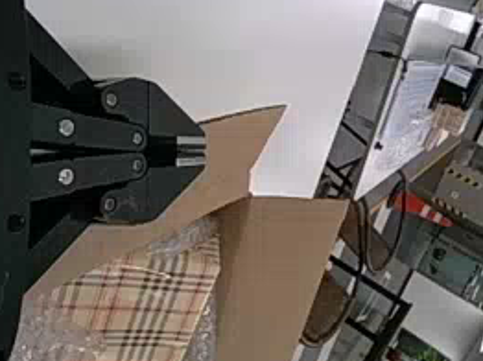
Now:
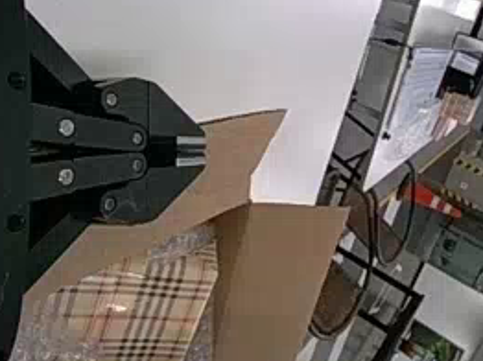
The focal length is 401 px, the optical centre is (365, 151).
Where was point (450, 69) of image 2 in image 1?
[443, 81]
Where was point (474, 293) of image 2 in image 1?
[462, 302]
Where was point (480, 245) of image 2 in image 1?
[469, 255]
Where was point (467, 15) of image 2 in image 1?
[460, 29]
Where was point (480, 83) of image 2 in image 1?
[472, 96]
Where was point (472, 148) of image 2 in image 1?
[464, 158]
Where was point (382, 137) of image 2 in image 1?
[374, 146]
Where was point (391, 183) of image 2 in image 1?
[382, 192]
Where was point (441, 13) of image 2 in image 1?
[435, 27]
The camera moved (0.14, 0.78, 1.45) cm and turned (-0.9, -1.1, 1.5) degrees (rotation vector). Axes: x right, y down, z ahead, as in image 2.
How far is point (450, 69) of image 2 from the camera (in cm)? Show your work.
Match in image 1: (443, 81)
Lens distortion: small
With the camera's turn undone = (443, 81) rotated by (0.9, 1.1, -1.5) degrees = (449, 72)
Parallax in y = 72 − 69 = 3 px, too small to triangulate
Depth by eye ≈ 141.5 cm
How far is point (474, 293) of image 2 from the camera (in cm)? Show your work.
Match in image 1: (462, 302)
Lens distortion: small
With the camera's turn undone = (462, 302) rotated by (0.9, 1.1, -1.5) degrees = (473, 293)
Parallax in x = 473 − 474 = -1 px, too small to triangulate
Depth by eye ≈ 1106.1 cm
